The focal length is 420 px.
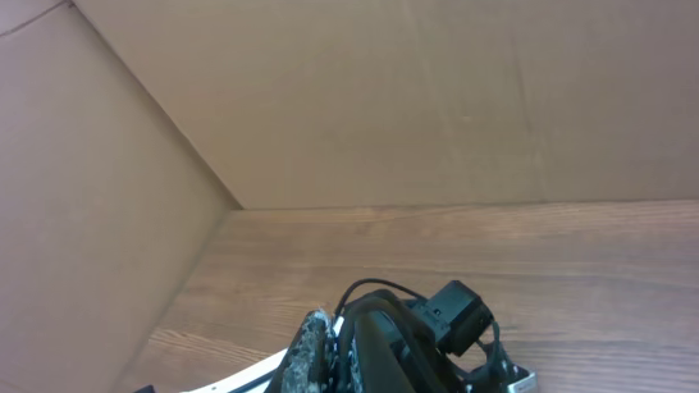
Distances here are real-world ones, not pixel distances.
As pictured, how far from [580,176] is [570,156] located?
48 mm

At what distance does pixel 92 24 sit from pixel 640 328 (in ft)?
3.757

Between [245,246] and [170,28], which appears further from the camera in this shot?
[245,246]

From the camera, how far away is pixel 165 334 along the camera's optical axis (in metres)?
1.014

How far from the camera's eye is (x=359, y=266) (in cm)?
89.1

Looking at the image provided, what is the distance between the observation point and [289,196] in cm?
109.6

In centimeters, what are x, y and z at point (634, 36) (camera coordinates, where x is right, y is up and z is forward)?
(36.8, 20.7, 52.4)

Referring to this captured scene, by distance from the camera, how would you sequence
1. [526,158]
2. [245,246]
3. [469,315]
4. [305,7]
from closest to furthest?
1. [469,315]
2. [305,7]
3. [526,158]
4. [245,246]

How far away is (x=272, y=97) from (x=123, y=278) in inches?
22.45

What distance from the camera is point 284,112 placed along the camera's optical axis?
2.818 ft

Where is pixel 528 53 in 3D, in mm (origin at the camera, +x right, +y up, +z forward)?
(258, 207, 590)

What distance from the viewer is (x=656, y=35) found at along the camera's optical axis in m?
0.514

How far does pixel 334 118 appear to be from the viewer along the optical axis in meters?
0.822

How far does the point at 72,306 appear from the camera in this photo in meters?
0.894

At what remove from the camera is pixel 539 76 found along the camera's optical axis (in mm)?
609

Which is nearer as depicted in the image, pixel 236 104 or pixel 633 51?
pixel 633 51

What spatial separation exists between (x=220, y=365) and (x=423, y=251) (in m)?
0.483

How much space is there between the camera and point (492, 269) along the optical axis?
74.8 cm

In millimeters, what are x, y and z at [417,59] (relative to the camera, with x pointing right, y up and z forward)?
(110, 221, 661)

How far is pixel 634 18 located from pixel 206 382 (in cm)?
95.4

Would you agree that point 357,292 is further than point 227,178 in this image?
No

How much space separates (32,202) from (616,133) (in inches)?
42.36

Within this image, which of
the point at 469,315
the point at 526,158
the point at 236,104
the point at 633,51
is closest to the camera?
the point at 469,315
